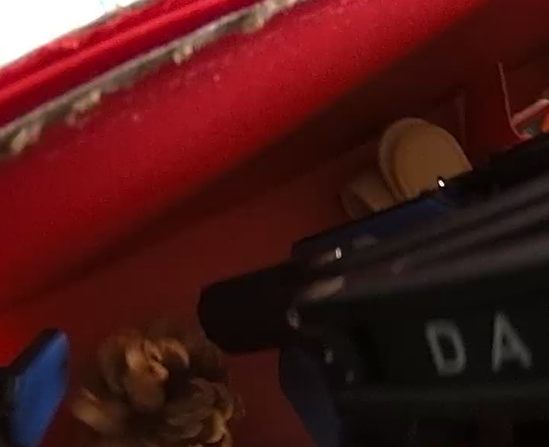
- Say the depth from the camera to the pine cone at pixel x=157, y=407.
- The depth is 6.2 in.
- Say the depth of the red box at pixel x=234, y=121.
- The depth is 5.3 in.
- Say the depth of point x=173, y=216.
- The depth is 7.3 in.
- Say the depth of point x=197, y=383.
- The depth is 6.4 in.
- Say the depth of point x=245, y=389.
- The depth is 7.9 in.
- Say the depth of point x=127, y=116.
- The depth is 4.0 in.
